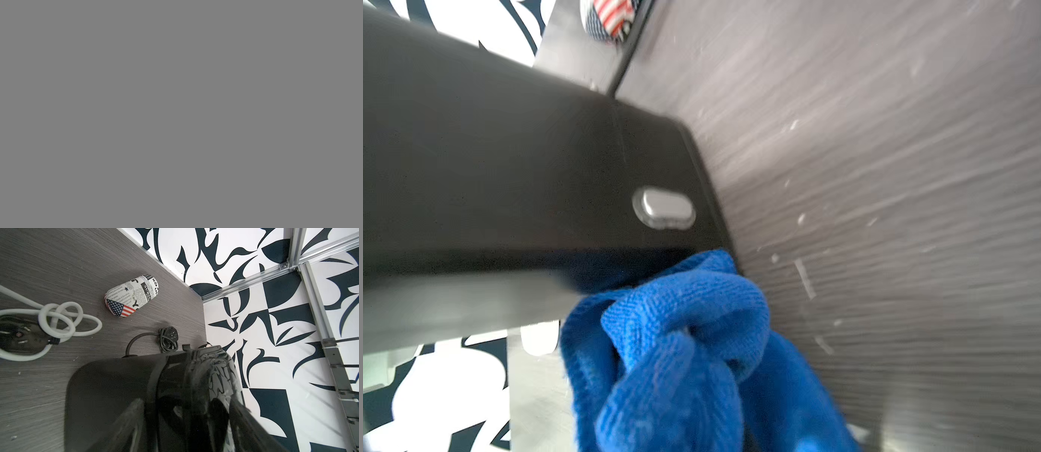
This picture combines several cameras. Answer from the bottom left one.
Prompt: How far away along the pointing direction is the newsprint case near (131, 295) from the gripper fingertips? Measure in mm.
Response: 229 mm.

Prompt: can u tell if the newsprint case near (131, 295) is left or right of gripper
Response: Left.

